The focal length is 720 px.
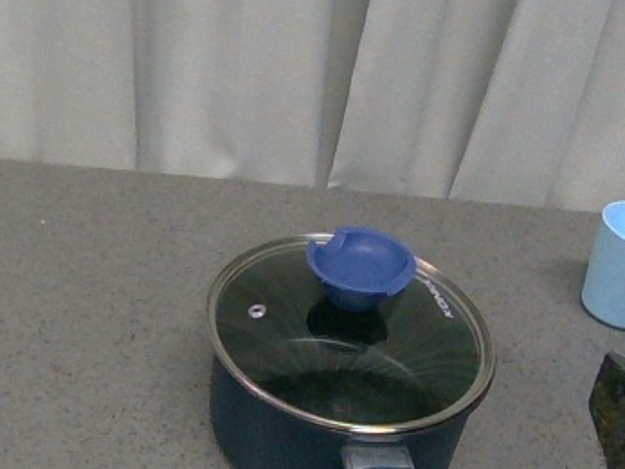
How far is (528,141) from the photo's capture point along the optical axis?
2.370 ft

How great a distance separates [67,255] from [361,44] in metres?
0.315

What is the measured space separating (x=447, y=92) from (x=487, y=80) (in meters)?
0.037

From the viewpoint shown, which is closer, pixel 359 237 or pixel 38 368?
pixel 359 237

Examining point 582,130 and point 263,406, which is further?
point 582,130

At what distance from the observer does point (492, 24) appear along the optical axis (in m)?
0.675

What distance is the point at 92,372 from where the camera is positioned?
18.92 inches

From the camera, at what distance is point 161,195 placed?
69.6 centimetres

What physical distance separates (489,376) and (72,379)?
268 mm

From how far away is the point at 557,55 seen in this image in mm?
667

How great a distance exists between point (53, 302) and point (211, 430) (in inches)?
6.99

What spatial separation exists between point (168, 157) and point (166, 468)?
38.8 cm

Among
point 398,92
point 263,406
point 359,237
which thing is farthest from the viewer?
point 398,92

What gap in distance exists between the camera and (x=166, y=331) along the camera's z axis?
20.82 inches

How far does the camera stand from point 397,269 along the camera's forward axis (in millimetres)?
420

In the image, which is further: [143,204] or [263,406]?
[143,204]

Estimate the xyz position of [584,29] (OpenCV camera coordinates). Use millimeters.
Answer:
(233, -177, 656)

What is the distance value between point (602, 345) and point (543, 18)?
0.912 feet

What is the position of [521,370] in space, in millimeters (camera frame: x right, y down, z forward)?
(153, 101, 554)

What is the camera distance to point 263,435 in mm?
387

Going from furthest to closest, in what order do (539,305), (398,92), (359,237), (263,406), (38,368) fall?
(398,92) > (539,305) > (38,368) > (359,237) > (263,406)

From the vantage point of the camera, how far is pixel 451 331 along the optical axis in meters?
0.443

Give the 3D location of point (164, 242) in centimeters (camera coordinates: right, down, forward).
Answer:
(-13.1, 0.7, 62.7)
